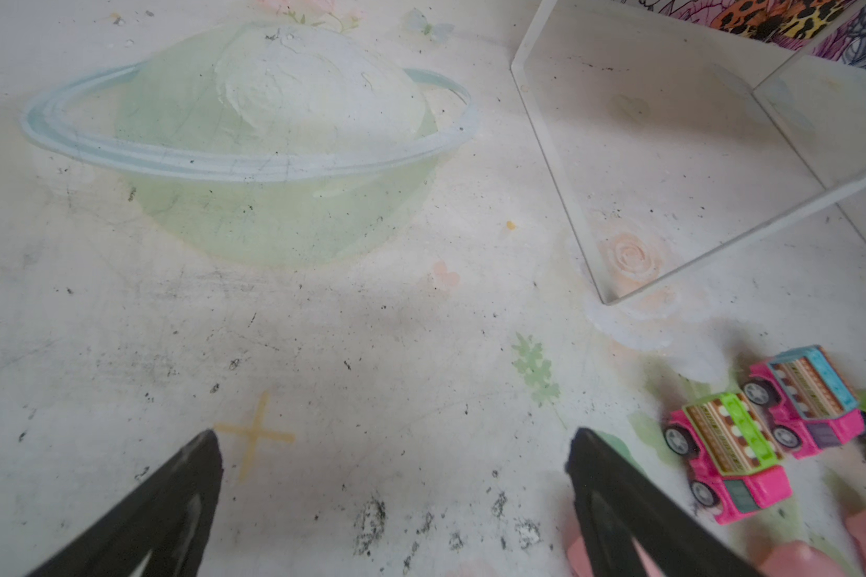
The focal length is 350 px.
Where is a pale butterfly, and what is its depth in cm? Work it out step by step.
Position in the image: (415, 22)
Edges: (405, 16), (449, 36)
Size in pixels = √((449 - 405)² + (36 - 16)²) = 48 px
True size ≈ 4.1 cm
Distance from the camera = focal length · true size / size in pixels = 350 · 4.1 / 48 = 29.9 cm
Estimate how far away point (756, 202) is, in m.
0.29
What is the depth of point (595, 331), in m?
0.21
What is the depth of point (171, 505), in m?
0.07
